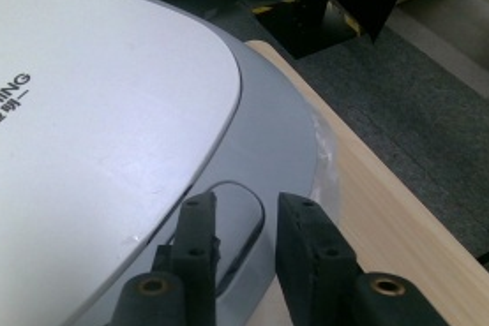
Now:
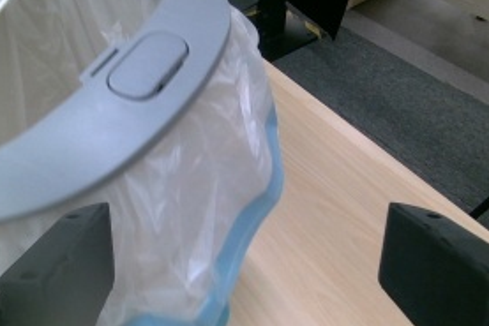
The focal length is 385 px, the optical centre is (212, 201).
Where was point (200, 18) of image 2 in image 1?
[277, 154]
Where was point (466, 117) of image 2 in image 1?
out of view
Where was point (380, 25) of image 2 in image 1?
[424, 27]
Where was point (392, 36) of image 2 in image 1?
[436, 40]
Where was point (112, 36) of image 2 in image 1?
hidden
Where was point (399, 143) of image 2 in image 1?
[429, 160]
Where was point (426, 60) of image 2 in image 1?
[469, 72]
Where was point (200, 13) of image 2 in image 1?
[277, 144]
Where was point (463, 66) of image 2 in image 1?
out of view
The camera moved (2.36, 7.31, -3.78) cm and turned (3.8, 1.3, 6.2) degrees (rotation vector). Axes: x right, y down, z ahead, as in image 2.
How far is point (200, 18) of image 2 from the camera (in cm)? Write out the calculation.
In image 1: (277, 154)
Lens distortion: small
Corrected for the turn = (277, 154) rotated by (-3.8, -1.3, -6.2) degrees = (264, 174)
Disparity in y = 174 - 18 = 156 px
Pixels from centre = 174 - 201 = -27 px
Depth = (focal length × move down - pixels from centre × move ahead) / disparity = (385 × 7.31 - (-27) × (-3.78)) / 156 = (2814.35 - 102.06) / 156 = 2712.29 / 156 = 17.4 cm
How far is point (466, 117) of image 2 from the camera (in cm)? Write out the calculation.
In image 1: out of view, so can't triangulate
Depth ≈ 131.8 cm
